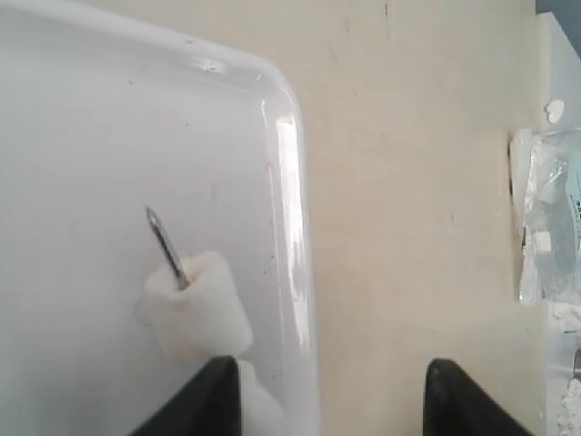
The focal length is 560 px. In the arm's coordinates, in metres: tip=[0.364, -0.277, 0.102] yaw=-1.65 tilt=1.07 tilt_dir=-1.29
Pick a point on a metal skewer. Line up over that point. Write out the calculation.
Metal skewer: at (155, 222)
Where the gripper would land: (36, 343)
Error right in the image ~ 0.045 m
Error up in the image ~ 0.037 m
Image right, in the arm's axes = (cos(yaw), sin(yaw)) = (cos(-1.65), sin(-1.65)) = (-0.079, -0.997)
Image up, in the arm's axes = (-sin(yaw), cos(yaw)) = (0.997, -0.079)
Move = error right * image right + error up * image up = 0.045 * (-0.079, -0.997) + 0.037 * (0.997, -0.079) = (0.033, -0.048) m
New position = tip + move = (0.364, -0.277) + (0.033, -0.048) = (0.397, -0.325) m
Length of the move = sqrt(0.033**2 + (-0.048)**2) = 0.058 m
Lined up before moving (within 0.02 m)? 0.058 >= 0.02, so no
